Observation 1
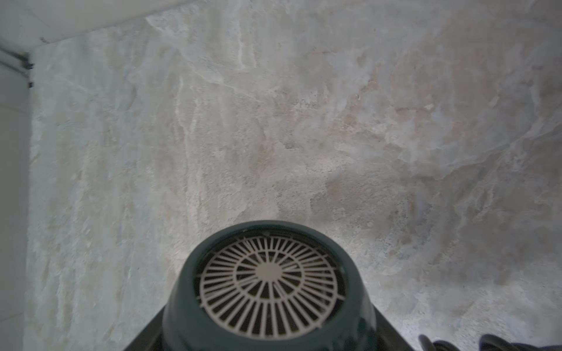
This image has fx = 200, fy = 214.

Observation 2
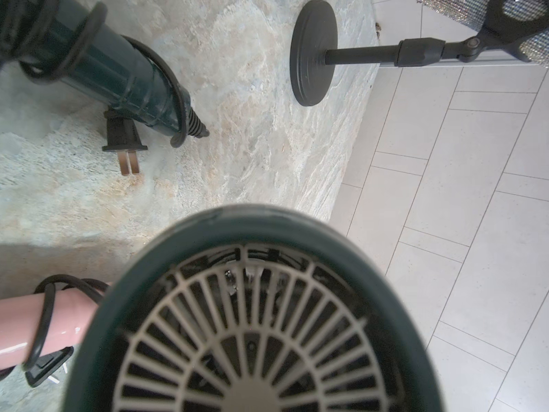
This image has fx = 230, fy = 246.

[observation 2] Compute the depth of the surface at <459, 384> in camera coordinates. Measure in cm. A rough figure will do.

57 cm

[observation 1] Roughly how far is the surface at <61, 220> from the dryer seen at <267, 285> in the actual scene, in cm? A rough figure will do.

32 cm

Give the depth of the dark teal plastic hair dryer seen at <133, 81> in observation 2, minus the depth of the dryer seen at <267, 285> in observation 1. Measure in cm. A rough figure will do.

5 cm

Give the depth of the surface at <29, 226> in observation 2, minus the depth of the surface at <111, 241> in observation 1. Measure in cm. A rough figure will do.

-11 cm

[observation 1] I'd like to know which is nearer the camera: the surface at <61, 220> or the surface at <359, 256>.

The surface at <359, 256>

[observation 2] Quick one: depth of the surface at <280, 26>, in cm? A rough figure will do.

26 cm

